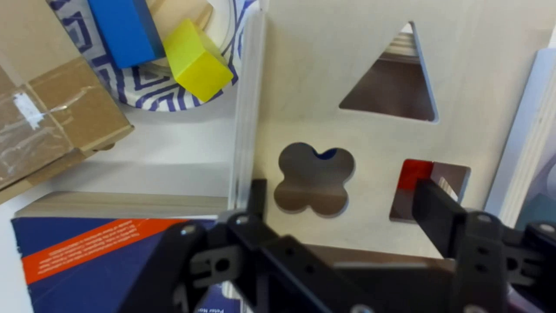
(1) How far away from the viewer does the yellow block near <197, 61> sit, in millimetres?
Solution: 210 mm, roughly.
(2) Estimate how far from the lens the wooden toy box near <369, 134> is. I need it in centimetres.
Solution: 15.3 cm, roughly.
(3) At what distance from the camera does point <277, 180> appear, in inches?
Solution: Maybe 6.2 in.
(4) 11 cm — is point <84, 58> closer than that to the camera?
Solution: Nope.
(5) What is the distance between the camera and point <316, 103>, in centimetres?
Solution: About 14.8 cm from the camera.
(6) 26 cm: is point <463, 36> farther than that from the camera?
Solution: Nope.
